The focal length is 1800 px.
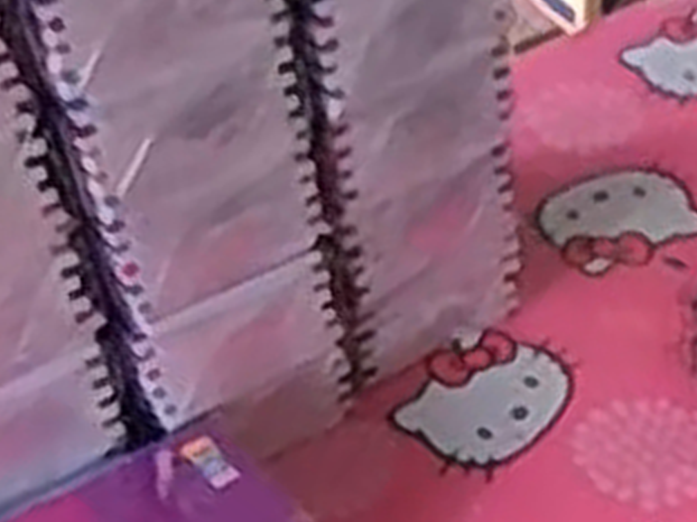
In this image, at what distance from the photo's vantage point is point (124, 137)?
0.687 m

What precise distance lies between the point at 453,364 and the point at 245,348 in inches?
5.26

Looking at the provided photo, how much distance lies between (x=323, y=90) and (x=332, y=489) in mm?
195

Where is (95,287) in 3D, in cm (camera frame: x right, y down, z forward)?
(-10.0, 1.1, 72.4)

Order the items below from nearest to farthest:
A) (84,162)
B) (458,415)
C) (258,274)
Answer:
(84,162)
(258,274)
(458,415)

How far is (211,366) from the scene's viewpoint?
2.528ft

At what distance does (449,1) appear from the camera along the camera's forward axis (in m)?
0.740

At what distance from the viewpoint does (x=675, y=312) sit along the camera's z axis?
0.868 meters

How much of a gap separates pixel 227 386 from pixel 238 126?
0.128 m

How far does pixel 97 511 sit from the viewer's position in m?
0.772

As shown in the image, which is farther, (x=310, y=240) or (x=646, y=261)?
(x=646, y=261)

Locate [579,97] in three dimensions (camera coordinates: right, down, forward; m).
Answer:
(0.132, -0.093, 1.029)

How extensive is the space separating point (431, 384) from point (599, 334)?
86 mm

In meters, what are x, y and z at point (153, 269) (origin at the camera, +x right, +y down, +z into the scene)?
(-0.077, 0.004, 0.728)

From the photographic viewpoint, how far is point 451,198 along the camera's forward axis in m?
0.813

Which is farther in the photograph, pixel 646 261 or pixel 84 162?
pixel 646 261

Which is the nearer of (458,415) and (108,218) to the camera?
(108,218)

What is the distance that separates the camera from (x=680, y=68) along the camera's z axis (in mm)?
1047

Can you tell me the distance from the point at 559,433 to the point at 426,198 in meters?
0.126

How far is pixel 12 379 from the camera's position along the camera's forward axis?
72.7cm

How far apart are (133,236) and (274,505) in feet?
0.480

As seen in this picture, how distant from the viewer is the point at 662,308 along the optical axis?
0.874m

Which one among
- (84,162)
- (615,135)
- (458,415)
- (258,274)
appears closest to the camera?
(84,162)
